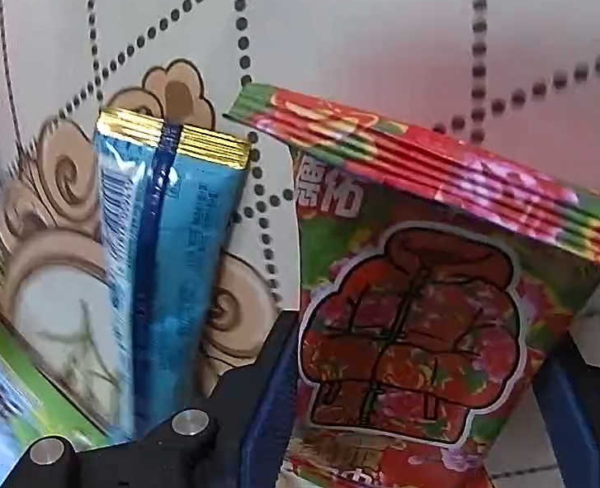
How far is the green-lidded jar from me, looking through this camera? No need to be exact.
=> I'd need a view that shows the green-lidded jar, and this one doesn't.
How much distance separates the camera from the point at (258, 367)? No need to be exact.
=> 10 centimetres.
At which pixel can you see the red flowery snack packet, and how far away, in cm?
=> (422, 293), 9 centimetres
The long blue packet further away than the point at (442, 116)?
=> Yes
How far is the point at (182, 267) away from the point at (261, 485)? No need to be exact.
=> Approximately 6 centimetres.
